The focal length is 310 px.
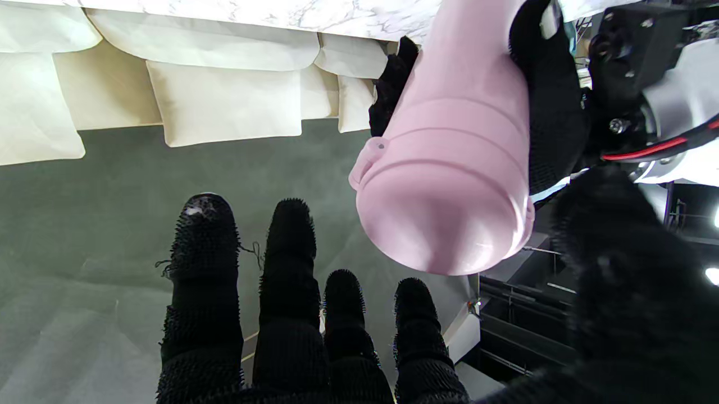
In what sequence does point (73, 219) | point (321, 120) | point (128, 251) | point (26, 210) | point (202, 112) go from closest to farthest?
point (26, 210), point (73, 219), point (128, 251), point (202, 112), point (321, 120)

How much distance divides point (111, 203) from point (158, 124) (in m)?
0.156

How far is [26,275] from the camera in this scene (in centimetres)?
41.3

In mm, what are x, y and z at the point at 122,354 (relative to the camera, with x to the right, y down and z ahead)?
(-379, 247, 502)

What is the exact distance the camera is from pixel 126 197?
0.506 m

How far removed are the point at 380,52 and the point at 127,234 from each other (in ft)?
2.407

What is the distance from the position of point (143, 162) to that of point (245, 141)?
202mm

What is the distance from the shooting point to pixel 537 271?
3.636 metres

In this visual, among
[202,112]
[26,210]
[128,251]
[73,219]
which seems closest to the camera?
[26,210]

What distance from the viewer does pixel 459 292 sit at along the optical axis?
4.766 ft

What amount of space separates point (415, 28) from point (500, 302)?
12.071ft

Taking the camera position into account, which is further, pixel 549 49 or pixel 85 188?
pixel 85 188

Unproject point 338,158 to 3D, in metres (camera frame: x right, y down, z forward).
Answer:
(-0.037, -0.133, 0.863)

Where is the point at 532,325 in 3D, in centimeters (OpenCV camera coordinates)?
(192.5, 127.5, 323.2)

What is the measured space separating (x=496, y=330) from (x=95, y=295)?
10.846ft

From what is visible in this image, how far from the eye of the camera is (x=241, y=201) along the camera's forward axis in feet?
2.189

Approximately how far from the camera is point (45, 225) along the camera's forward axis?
16.89 inches

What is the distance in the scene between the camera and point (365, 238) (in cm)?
95.6

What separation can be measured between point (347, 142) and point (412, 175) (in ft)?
2.631

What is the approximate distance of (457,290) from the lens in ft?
4.696

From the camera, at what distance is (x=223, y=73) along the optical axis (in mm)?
607

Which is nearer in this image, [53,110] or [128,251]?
[53,110]

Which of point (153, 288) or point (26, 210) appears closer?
point (26, 210)
